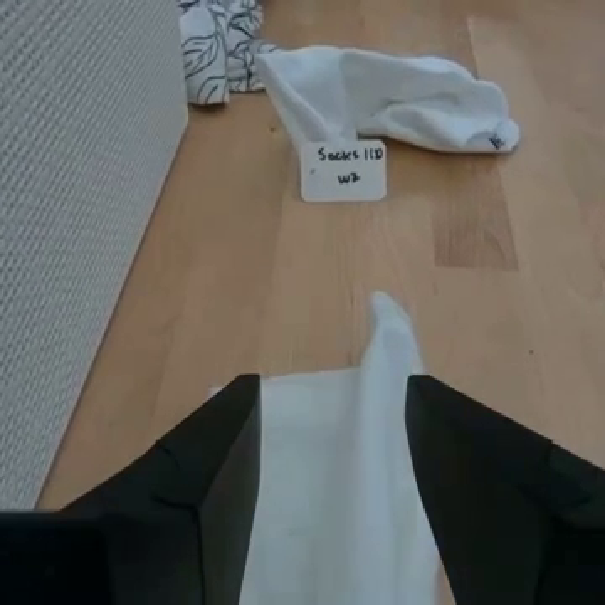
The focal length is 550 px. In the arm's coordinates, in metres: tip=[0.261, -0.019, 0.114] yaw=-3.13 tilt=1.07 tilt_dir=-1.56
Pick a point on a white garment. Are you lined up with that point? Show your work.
White garment: pixel (343, 552)
Going straight down, the gripper lands at: (320, 556)
Error right in the picture ≈ 0.008 m
Error up in the picture ≈ 0.003 m
Picture right, in the arm's axes = (cos(yaw), sin(yaw)) = (cos(-3.13), sin(-3.13)) = (-1.000, -0.012)
Picture up, in the arm's axes = (-sin(yaw), cos(yaw)) = (0.012, -1.000)
Move = error right * picture right + error up * picture up = 0.008 * (-1.000, -0.012) + 0.003 * (0.012, -1.000) = (-0.008, -0.003) m
Target = tip + move = (0.261, -0.019) + (-0.008, -0.003) = (0.253, -0.022) m
Length of the move = sqrt((-0.008)^2 + (-0.003)^2) = 0.009 m
Lined up (within 0.02 m)? 0.009 < 0.02, so yes
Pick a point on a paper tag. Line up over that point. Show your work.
Paper tag: pixel (343, 167)
Going straight down, the gripper lands at: (320, 556)
Error right in the picture ≈ 0.022 m
Error up in the picture ≈ 0.210 m
Picture right, in the arm's axes = (cos(yaw), sin(yaw)) = (cos(-3.13), sin(-3.13)) = (-1.000, -0.012)
Picture up, in the arm's axes = (-sin(yaw), cos(yaw)) = (0.012, -1.000)
Move = error right * picture right + error up * picture up = 0.022 * (-1.000, -0.012) + 0.210 * (0.012, -1.000) = (-0.019, -0.210) m
Target = tip + move = (0.261, -0.019) + (-0.019, -0.210) = (0.242, -0.229) m
Length of the move = sqrt((-0.019)^2 + (-0.210)^2) = 0.211 m
Already lined up (within 0.02 m)? 0.211 >= 0.02, so no
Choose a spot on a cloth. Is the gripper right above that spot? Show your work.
Cloth: pixel (347, 93)
Going straight down, the gripper lands at: (320, 556)
Error right in the picture ≈ 0.025 m
Error up in the picture ≈ 0.250 m
Picture right, in the arm's axes = (cos(yaw), sin(yaw)) = (cos(-3.13), sin(-3.13)) = (-1.000, -0.012)
Picture up, in the arm's axes = (-sin(yaw), cos(yaw)) = (0.012, -1.000)
Move = error right * picture right + error up * picture up = 0.025 * (-1.000, -0.012) + 0.250 * (0.012, -1.000) = (-0.022, -0.250) m
Target = tip + move = (0.261, -0.019) + (-0.022, -0.250) = (0.239, -0.269) m
Length of the move = sqrt((-0.022)^2 + (-0.250)^2) = 0.251 m
Lined up (within 0.02 m)? 0.251 >= 0.02, so no
